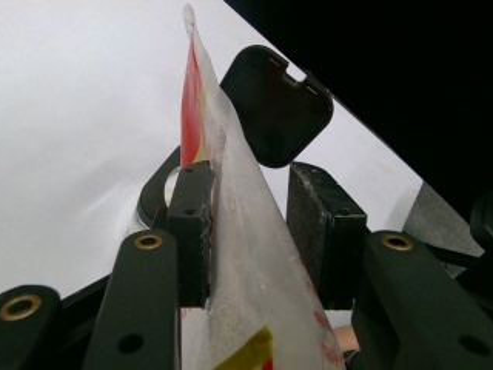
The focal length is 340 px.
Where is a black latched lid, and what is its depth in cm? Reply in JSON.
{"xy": [284, 105], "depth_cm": 21.7}
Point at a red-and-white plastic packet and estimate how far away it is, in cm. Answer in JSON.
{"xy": [259, 273], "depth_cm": 7.5}
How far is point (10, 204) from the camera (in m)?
0.260
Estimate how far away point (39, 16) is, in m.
0.351
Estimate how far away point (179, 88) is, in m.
0.377
